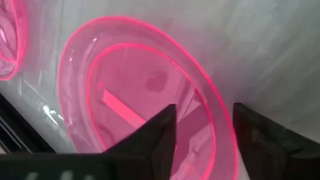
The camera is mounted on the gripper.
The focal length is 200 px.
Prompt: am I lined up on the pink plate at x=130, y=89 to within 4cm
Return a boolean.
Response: False

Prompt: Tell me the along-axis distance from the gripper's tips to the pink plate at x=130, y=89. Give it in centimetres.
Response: 4.0cm.

